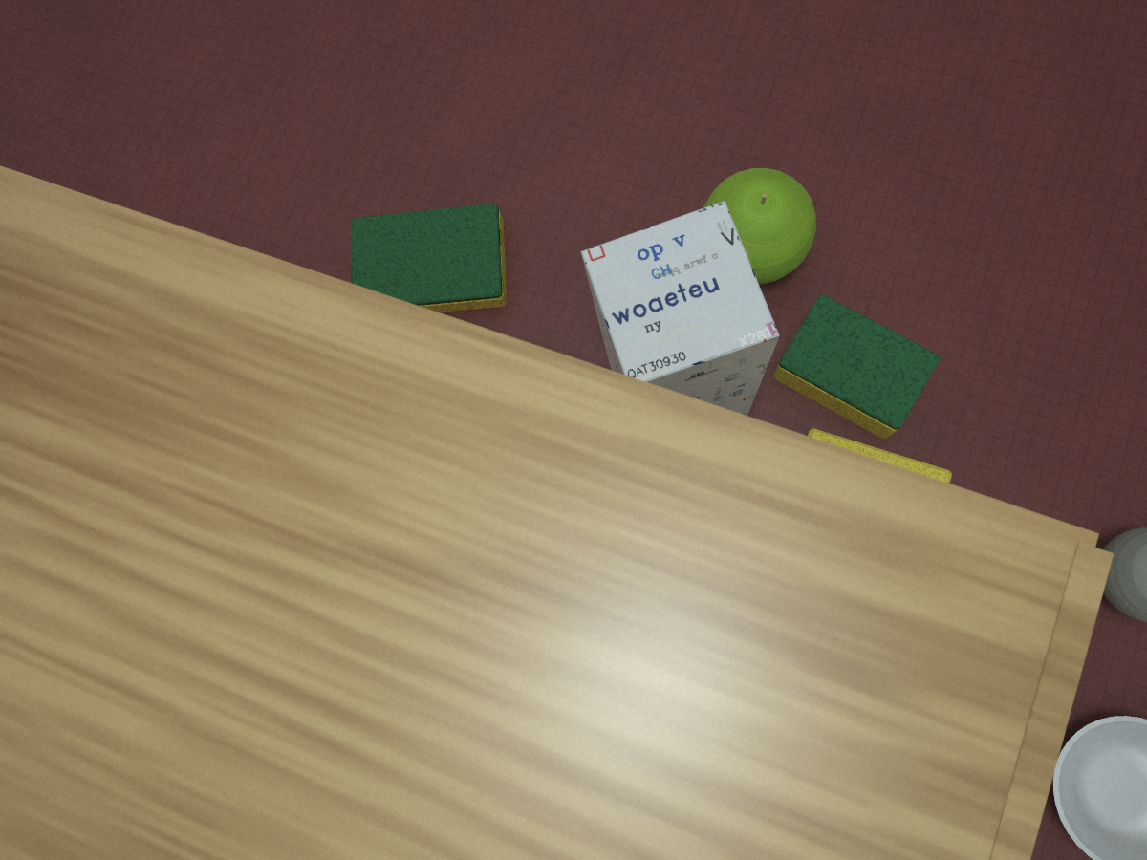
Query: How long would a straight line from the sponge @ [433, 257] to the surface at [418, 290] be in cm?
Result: roughly 2.7 centimetres
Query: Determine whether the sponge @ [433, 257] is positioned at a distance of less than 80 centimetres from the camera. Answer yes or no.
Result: yes
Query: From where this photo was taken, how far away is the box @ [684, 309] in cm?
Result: roughly 40.0 centimetres
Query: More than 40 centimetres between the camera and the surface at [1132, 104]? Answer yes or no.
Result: yes
